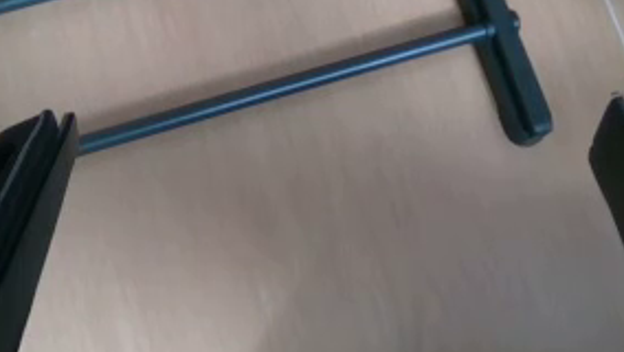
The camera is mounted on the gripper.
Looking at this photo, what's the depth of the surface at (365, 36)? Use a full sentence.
The surface at (365, 36) sits 776 mm from the camera.

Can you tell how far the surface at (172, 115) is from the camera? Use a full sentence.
In this image, the depth of the surface at (172, 115) is roughly 726 mm.

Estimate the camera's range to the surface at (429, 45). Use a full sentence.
The range from the camera to the surface at (429, 45) is 760 mm.

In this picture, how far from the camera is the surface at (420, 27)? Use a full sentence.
Along the camera's viewing axis, the surface at (420, 27) is 783 mm out.

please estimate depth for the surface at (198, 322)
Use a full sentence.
The range from the camera to the surface at (198, 322) is 702 mm.

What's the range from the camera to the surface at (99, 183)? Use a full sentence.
The camera is separated from the surface at (99, 183) by 719 mm.

